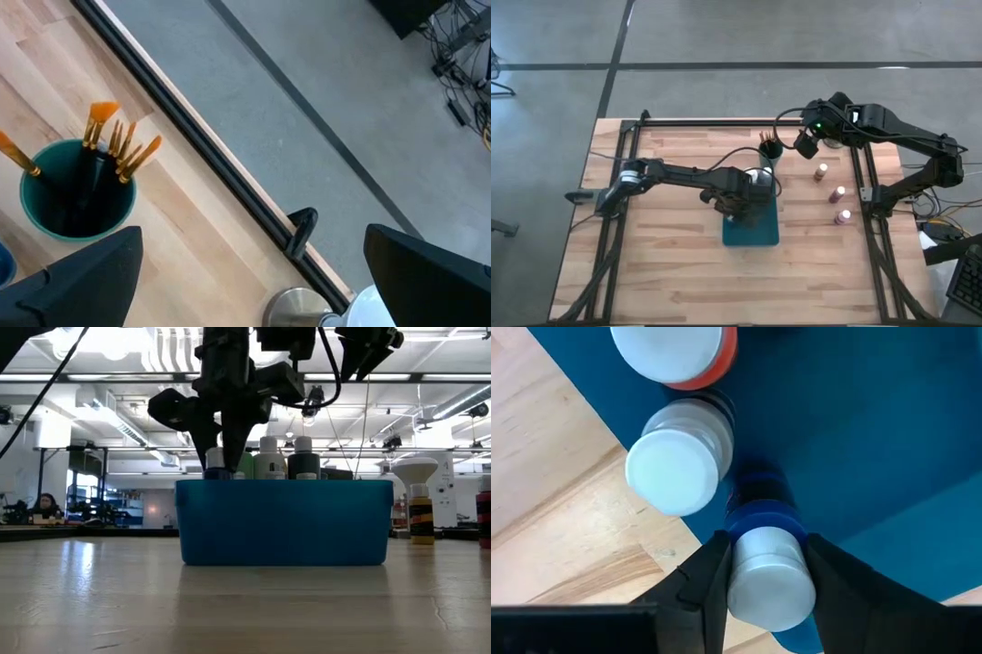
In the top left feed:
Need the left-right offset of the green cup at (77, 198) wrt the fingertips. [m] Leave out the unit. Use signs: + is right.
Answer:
-0.157
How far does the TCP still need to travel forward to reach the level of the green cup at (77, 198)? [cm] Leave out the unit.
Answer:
20.2
